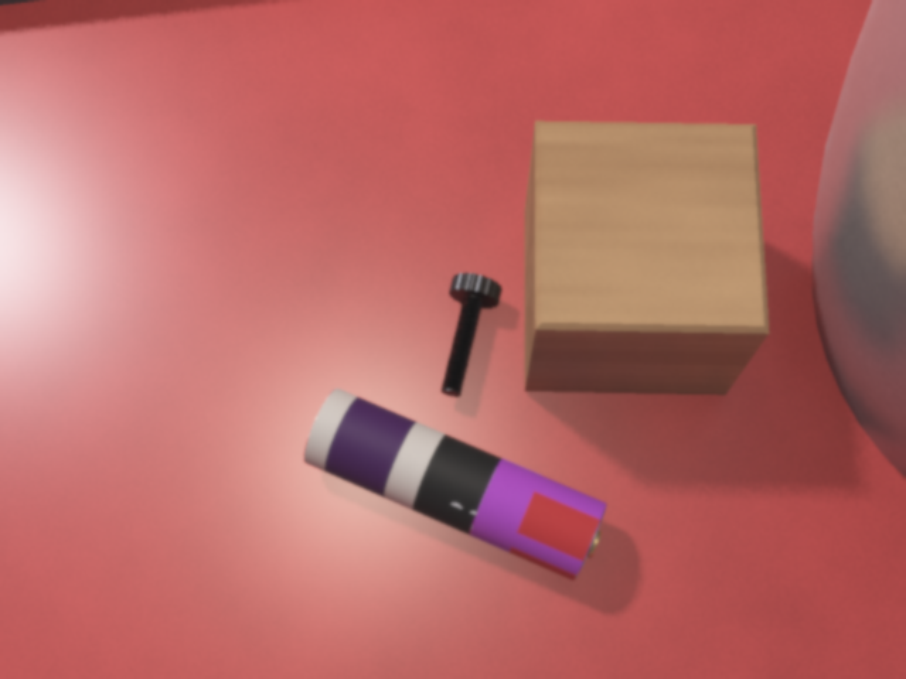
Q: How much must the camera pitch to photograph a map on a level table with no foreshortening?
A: 19 degrees.
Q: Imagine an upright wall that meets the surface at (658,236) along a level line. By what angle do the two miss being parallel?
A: 90 degrees.
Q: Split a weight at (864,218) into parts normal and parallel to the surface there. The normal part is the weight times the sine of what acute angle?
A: 5 degrees.
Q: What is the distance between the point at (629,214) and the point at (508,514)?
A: 7 cm.
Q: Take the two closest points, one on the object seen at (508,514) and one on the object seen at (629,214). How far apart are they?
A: 2 cm.
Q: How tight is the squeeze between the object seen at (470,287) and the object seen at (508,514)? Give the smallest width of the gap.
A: 1 cm.
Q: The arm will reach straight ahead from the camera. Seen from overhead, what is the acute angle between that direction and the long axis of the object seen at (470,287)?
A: 14 degrees.
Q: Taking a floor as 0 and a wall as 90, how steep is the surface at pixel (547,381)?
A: 90 degrees.
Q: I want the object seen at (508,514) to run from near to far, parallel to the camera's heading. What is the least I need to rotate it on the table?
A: 66 degrees.
